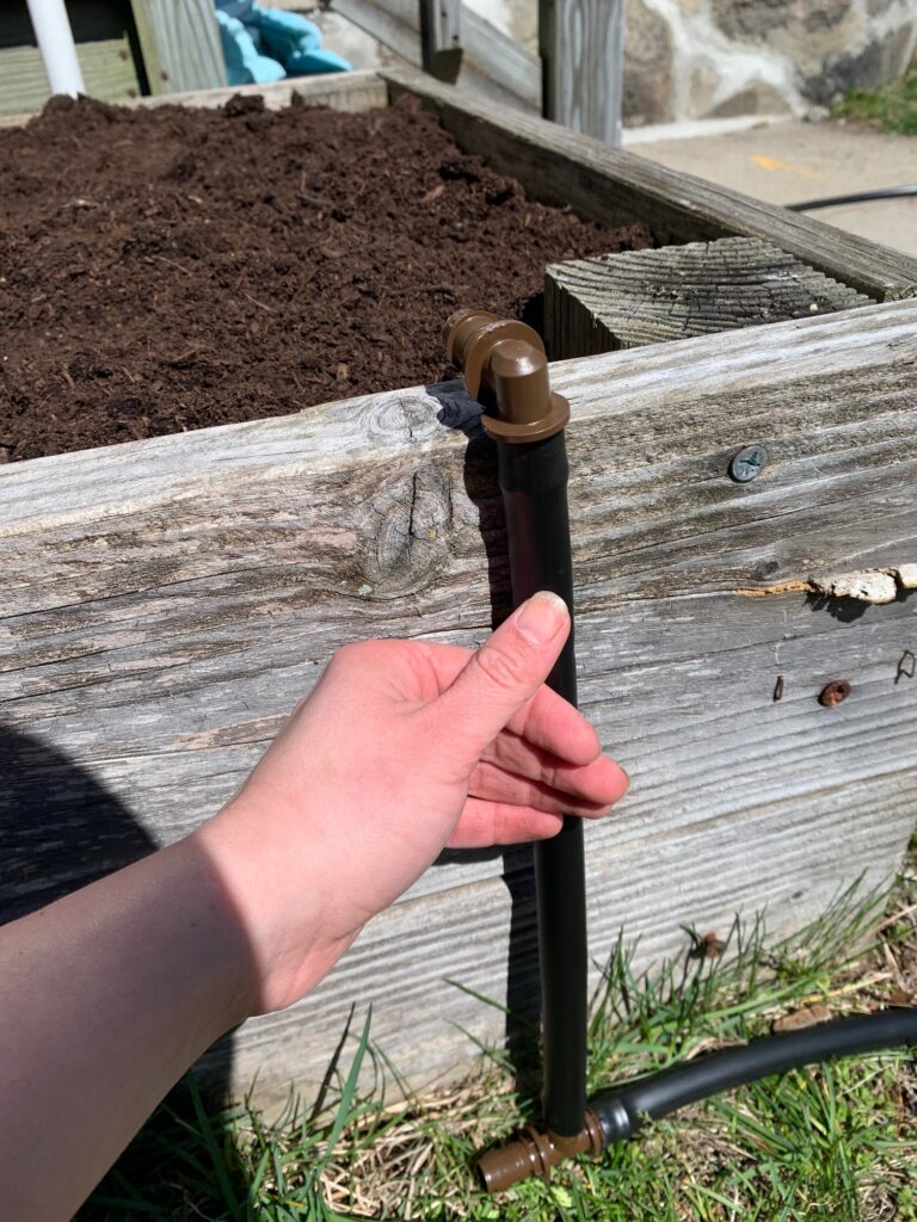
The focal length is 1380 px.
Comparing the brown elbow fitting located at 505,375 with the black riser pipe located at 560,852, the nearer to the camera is the brown elbow fitting.
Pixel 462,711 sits 533 mm from the camera.
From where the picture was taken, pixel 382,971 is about 718 mm away.
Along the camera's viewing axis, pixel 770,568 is 626 mm out.
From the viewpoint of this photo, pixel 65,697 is 551 mm away.
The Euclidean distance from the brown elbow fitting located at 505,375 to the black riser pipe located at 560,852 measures 250 mm.
